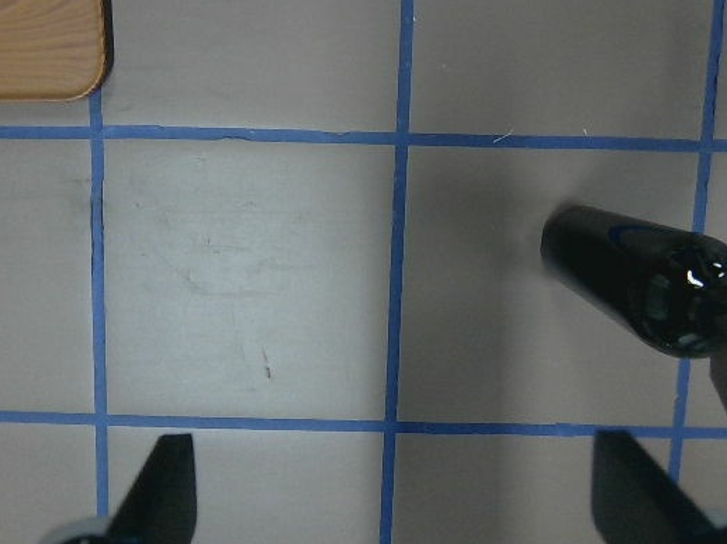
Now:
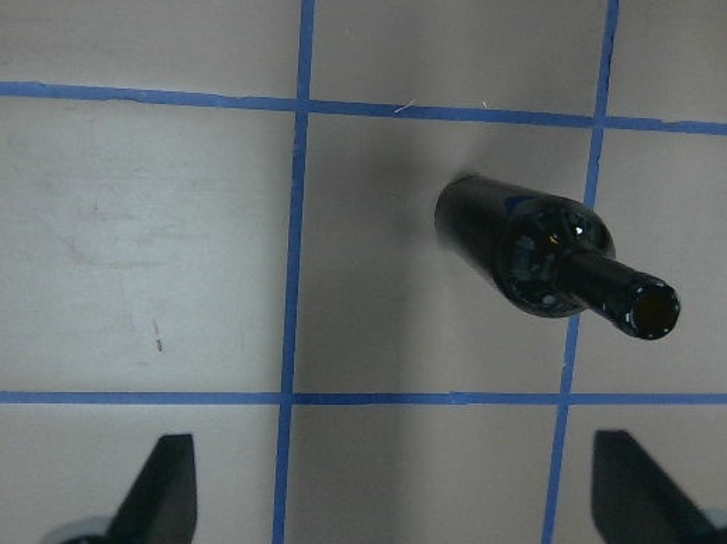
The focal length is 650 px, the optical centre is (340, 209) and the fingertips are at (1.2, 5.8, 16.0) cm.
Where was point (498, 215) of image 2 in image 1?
[610, 247]
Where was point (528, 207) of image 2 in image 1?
[655, 243]
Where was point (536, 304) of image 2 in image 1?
[670, 343]
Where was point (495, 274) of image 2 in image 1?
[626, 311]
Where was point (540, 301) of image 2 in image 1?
[676, 340]
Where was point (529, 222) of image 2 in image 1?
[662, 260]
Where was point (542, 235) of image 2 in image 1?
[677, 273]
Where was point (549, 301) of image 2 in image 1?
[686, 341]
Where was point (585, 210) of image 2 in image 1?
[720, 245]
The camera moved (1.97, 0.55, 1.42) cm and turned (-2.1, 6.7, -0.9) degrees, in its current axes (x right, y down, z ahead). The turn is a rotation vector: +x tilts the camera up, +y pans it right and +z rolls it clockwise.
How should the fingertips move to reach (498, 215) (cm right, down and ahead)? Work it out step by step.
In image 1: (610, 247)
Lens distortion: small
Without the rotation = (610, 247) rotated by (2.1, -6.7, 0.9) degrees = (524, 226)
Parallax in x = 524 - 498 = 26 px
Pixels from centre = 524 - 340 = 184 px
Depth = (focal length × move right - pixels from centre × move ahead) / parallax = (650 × 1.97 - 184 × 1.42) / 26 = (1280.5 - 261.28) / 26 = 1019.22 / 26 = 39.2 cm
Right of the camera = (x - centre x) × depth / focal length = (498 - 340) × 39.2 / 650 = 9.5 cm
Down from the camera = (y - centre y) × depth / focal length = (215 - 209) × 39.2 / 650 = 0.4 cm
Offset = (right, down, depth) - fingertips = (9.5, 0.4, 39.2) - (1.2, 5.8, 16.0) = (8.3, -5.4, 23.2) cm
Between the fingers? no
